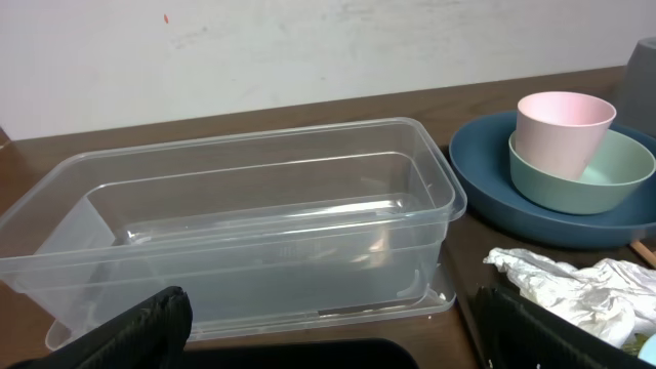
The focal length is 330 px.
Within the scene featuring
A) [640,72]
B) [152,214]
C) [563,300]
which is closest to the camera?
[563,300]

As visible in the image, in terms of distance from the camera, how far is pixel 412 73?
0.590m

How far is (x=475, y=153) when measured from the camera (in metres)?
0.381

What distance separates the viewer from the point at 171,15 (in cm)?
51.6

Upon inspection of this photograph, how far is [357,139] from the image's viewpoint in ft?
1.090

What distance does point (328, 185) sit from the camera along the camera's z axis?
0.363 meters

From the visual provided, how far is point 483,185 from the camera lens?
14.10 inches

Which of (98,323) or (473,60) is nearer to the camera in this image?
(98,323)

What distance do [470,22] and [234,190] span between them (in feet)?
1.543

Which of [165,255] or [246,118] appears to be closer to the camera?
[165,255]

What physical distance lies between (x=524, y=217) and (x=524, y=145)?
8.3 centimetres

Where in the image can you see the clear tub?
(256, 206)

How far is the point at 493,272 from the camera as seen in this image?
0.918 feet

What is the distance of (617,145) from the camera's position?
12.90 inches

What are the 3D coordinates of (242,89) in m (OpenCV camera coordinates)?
(-0.157, -0.170, 0.592)

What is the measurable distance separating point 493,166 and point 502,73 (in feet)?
1.020

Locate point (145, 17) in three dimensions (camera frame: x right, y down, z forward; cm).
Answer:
(-29.1, -26.1, 51.5)

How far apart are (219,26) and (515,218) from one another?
0.503 m
